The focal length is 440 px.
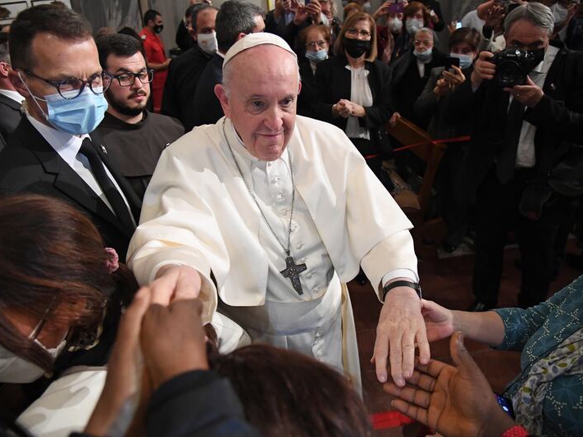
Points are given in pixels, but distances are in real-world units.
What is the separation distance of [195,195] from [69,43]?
35.1 inches

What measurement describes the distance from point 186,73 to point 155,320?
3.53 meters

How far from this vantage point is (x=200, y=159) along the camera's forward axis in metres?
1.84

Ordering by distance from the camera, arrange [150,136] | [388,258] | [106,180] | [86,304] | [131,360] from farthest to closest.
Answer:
[150,136]
[106,180]
[388,258]
[86,304]
[131,360]

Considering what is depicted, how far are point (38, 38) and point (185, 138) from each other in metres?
0.74

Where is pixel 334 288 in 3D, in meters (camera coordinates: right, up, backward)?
(0.21, -0.34, -2.14)

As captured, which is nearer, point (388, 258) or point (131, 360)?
point (131, 360)

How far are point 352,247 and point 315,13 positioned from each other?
13.9 feet

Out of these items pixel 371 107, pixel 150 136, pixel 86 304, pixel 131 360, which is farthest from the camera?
pixel 371 107

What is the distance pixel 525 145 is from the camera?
3.10 meters

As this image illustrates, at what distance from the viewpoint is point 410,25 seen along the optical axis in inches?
219

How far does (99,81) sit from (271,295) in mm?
1283

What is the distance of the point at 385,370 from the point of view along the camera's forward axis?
53.0 inches

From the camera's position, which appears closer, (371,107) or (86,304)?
(86,304)

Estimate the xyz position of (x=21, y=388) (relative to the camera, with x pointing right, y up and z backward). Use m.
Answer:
(-0.94, -0.59, -1.50)

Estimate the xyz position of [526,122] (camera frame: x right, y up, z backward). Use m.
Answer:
(1.62, 0.66, -3.07)

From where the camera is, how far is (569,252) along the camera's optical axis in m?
4.55

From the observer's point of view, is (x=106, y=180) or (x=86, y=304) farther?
(x=106, y=180)

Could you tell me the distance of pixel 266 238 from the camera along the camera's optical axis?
188cm

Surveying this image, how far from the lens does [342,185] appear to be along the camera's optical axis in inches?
75.0

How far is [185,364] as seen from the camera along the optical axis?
70 cm

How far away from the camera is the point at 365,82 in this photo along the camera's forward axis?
403 cm

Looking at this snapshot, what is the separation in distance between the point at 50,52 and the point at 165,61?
4.92m
